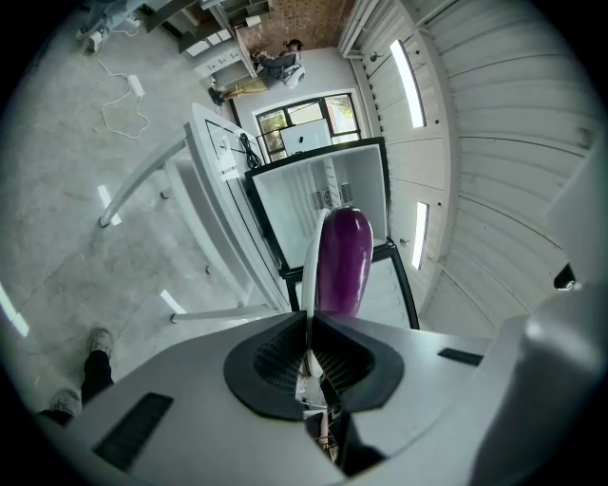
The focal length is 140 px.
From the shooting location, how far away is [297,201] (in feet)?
2.219

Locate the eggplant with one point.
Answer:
(342, 262)

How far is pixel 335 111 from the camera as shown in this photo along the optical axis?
2.573m

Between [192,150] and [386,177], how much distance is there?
0.589 meters

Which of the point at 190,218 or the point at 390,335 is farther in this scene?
the point at 190,218

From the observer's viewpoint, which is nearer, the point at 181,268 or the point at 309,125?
the point at 181,268

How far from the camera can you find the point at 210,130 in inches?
11.57

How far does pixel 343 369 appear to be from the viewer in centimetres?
6.7

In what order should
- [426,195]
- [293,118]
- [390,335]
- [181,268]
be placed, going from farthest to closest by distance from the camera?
[293,118] > [426,195] > [181,268] > [390,335]

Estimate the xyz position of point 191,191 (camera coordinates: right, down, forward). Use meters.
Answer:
(-0.422, -0.187, 0.434)

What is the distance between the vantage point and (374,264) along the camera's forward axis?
0.515 meters

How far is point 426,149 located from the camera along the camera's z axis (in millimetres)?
1572

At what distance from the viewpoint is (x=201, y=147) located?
0.878 feet

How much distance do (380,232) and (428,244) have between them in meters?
2.497

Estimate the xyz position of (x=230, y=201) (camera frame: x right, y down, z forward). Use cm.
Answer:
(-20.5, -10.9, 35.8)

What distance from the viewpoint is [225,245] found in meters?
0.584

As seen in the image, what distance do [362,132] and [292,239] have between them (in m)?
3.486

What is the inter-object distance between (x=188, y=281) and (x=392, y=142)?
12.326 feet
